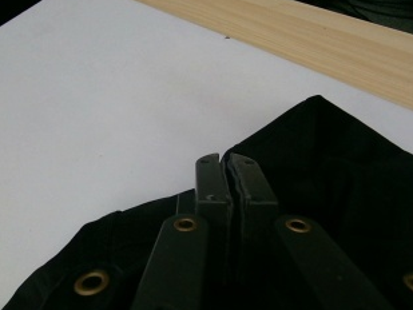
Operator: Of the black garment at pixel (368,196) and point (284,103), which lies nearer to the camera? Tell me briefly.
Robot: The black garment at pixel (368,196) sits closer.
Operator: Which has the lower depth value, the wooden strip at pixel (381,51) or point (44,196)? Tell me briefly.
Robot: That's point (44,196).
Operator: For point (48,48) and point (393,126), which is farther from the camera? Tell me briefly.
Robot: Point (48,48), by depth.
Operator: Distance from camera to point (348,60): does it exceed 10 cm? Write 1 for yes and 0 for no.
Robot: 1
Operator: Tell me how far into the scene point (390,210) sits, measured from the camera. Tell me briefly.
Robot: Its depth is about 11.5 cm.
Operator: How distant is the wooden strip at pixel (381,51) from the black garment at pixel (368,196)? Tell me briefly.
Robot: About 15.5 cm.
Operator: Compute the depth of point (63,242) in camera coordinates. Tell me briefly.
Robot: Looks like 14.2 cm.
